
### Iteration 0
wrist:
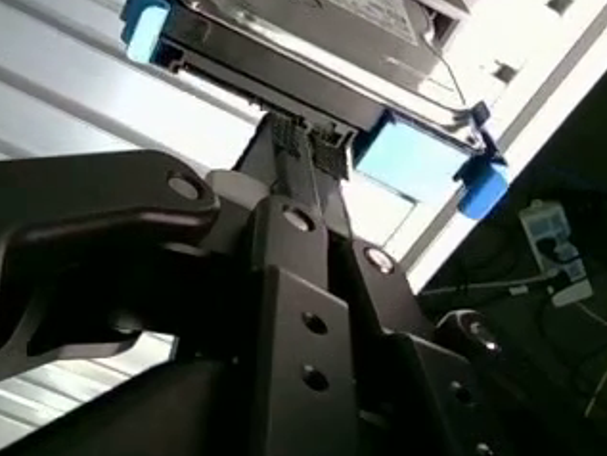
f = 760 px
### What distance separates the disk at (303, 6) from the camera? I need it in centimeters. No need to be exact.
Depth: 23 centimeters.

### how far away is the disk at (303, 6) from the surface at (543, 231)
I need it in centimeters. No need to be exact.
Roughly 125 centimeters in a straight line.

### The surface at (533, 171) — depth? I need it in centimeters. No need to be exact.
Looks like 135 centimeters.


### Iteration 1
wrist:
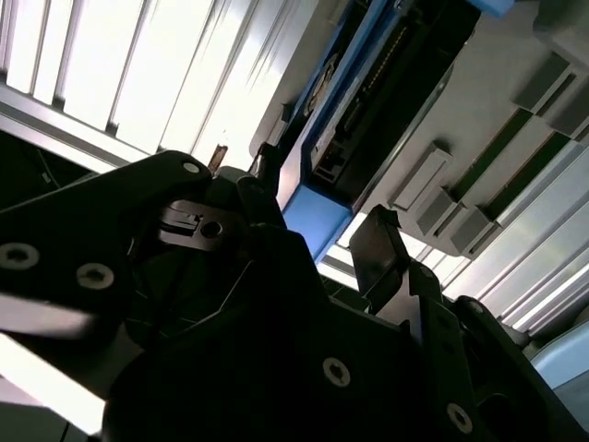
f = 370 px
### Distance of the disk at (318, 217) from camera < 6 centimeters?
No.

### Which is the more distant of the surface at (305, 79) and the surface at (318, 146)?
The surface at (305, 79), I'd say.

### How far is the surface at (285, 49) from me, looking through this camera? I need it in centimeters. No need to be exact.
Close to 25 centimeters.


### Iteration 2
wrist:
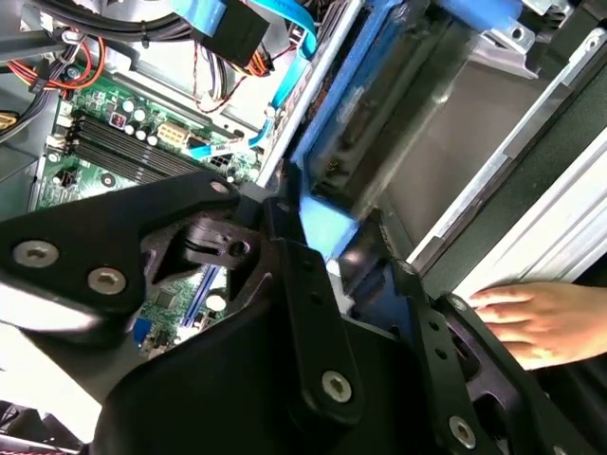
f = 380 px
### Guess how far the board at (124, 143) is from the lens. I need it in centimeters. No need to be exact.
About 29 centimeters.

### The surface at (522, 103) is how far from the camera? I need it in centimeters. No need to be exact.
Maybe 16 centimeters.

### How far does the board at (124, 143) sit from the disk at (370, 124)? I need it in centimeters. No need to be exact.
About 23 centimeters.


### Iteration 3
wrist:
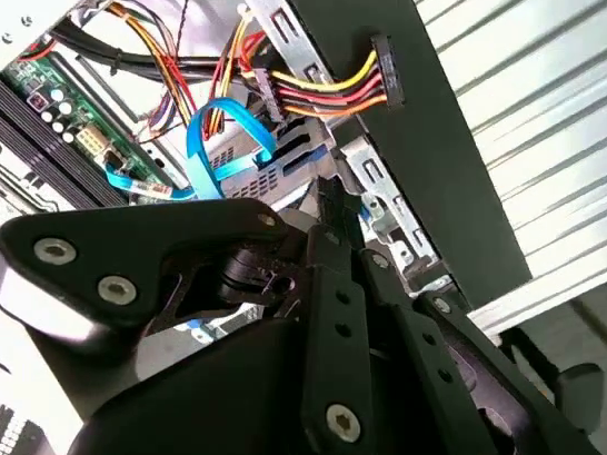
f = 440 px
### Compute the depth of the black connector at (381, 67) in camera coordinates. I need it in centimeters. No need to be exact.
Depth: 15 centimeters.


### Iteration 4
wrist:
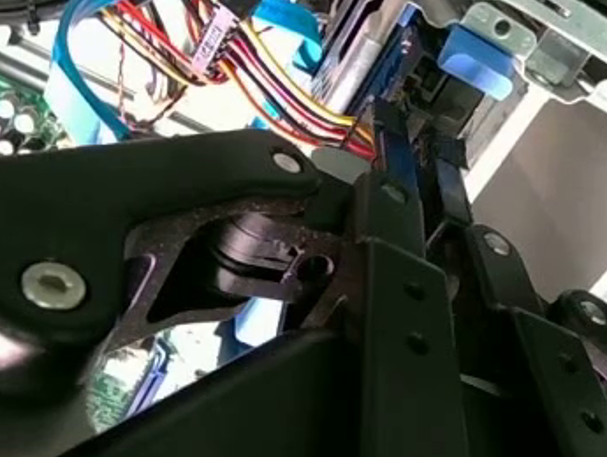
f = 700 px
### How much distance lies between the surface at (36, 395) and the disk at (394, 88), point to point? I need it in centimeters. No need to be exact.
Somewhere around 11 centimeters.

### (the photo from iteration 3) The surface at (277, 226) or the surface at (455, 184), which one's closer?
The surface at (277, 226) is in front.

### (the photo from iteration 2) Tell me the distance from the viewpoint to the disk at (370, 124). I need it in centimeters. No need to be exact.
The disk at (370, 124) sits about 14 centimeters away.

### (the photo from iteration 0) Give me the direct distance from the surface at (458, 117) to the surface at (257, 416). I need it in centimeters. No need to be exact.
Close to 17 centimeters.

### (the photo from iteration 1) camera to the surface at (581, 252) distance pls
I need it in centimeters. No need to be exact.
Roughly 33 centimeters from the viewpoint.

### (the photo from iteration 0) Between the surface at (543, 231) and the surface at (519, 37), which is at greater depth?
The surface at (543, 231) lies farther out.

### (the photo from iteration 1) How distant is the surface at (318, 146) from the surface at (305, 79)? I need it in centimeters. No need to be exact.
About 14 centimeters.

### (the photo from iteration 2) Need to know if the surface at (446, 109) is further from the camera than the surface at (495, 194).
Yes.

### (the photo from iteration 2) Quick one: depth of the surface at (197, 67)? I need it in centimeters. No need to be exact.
The depth is 28 centimeters.

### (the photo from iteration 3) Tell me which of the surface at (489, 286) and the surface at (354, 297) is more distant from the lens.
I think the surface at (489, 286).

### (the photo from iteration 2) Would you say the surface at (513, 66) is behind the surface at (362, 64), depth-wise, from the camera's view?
Yes.

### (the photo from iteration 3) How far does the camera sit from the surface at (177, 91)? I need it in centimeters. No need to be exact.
It's roughly 25 centimeters from the lens.

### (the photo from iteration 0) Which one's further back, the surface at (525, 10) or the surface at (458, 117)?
Looks like the surface at (525, 10).

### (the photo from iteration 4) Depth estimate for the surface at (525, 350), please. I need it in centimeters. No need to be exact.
Depth: 9 centimeters.

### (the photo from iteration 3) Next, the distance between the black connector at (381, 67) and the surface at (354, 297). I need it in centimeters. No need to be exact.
Just about 9 centimeters.

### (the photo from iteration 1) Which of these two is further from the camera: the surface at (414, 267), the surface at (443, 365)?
I think the surface at (414, 267).

